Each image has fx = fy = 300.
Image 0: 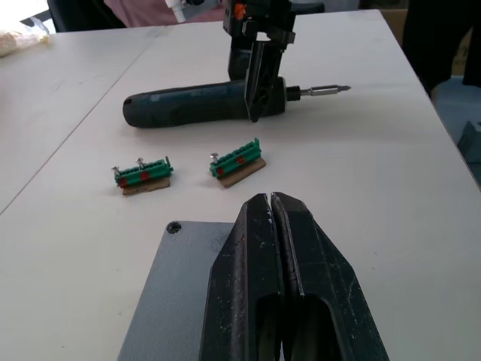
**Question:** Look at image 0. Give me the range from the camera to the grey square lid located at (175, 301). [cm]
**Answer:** 12

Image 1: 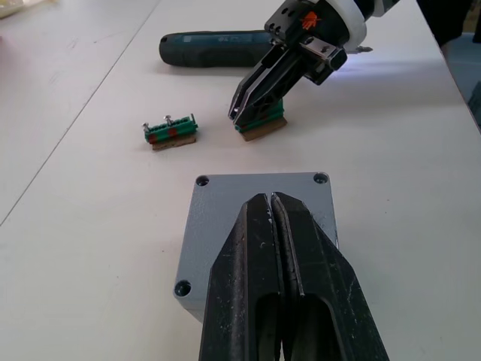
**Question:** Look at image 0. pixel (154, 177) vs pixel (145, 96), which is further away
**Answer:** pixel (145, 96)

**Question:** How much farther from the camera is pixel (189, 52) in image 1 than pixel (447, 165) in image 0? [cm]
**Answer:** 8

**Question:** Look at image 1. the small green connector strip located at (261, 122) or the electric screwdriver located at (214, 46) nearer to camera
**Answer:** small green connector strip

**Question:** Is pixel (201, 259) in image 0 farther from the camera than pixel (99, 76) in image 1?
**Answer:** No.

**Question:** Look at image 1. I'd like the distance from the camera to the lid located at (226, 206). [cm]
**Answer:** 16

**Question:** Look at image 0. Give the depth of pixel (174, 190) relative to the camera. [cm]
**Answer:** 25

